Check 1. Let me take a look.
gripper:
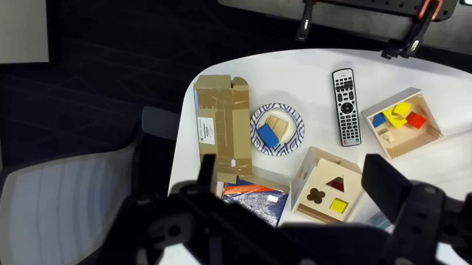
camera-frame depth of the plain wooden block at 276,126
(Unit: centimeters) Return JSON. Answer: {"result_cm": 75}
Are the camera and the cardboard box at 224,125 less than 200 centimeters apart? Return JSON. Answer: {"result": true}
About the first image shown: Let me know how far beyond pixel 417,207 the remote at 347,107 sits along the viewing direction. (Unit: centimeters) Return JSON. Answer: {"result_cm": 60}
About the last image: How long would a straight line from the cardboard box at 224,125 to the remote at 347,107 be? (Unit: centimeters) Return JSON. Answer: {"result_cm": 32}
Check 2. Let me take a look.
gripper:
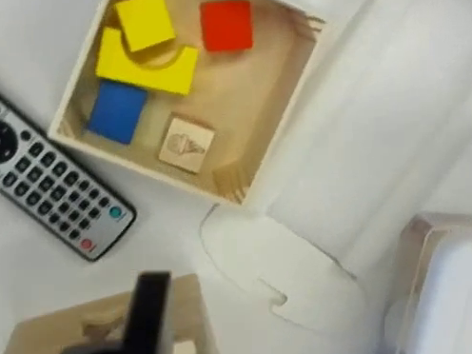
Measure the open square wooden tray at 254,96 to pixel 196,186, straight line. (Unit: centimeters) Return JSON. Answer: {"result_cm": 7}
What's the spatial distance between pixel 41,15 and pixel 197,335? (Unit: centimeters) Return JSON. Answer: {"result_cm": 23}
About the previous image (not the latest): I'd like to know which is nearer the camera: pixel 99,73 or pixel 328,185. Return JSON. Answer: {"result": "pixel 328,185"}
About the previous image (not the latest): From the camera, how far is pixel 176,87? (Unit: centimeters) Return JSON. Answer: {"result_cm": 164}
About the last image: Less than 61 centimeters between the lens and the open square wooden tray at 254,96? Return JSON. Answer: {"result": true}
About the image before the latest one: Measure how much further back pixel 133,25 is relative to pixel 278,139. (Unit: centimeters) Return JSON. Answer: {"result_cm": 84}
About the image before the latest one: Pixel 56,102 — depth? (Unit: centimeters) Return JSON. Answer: {"result_cm": 184}
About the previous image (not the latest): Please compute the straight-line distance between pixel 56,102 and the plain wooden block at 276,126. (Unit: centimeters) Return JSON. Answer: {"result_cm": 174}
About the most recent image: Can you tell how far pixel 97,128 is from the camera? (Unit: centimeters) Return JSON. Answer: {"result_cm": 45}
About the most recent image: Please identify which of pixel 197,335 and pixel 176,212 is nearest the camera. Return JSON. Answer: {"result": "pixel 197,335"}
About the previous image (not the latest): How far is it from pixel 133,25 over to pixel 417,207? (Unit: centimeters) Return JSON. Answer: {"result_cm": 177}
